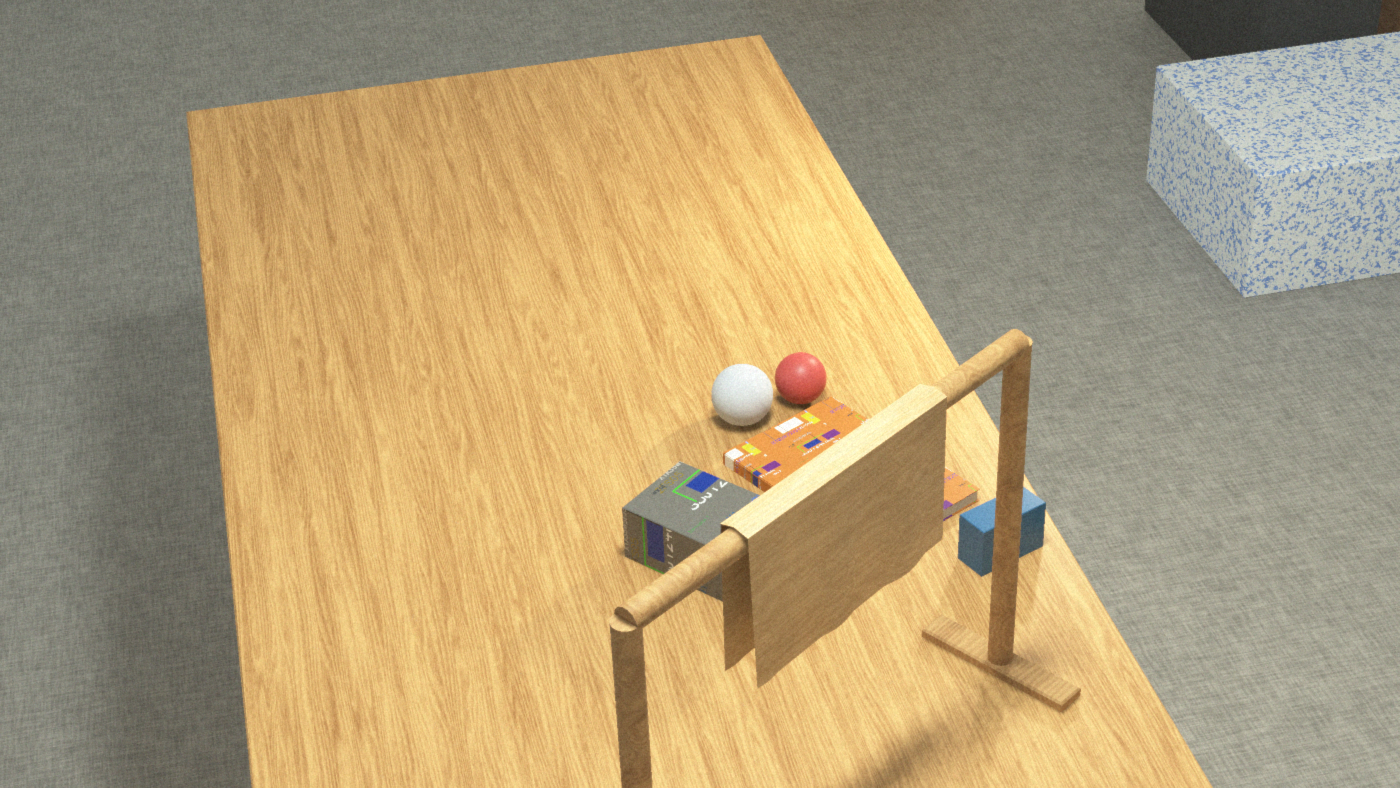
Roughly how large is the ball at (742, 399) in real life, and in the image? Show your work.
Physical size ≈ 6.5 cm
Edge pixels: (742, 364), (742, 425)
Size in the image = 425 − 364 = 61 px
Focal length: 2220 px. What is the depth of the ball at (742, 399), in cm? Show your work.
Depth = focal length × physical size ÷ size in the image = 2220 × 6.5 ÷ 61 = 236.6 cm
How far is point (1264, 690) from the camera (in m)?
3.091
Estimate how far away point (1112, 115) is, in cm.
449.9
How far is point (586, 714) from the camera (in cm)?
203.6
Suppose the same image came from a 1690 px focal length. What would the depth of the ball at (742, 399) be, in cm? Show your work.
Depth = focal length × physical size ÷ size in the image = 1690 × 6.5 ÷ 61 = 180.1 cm
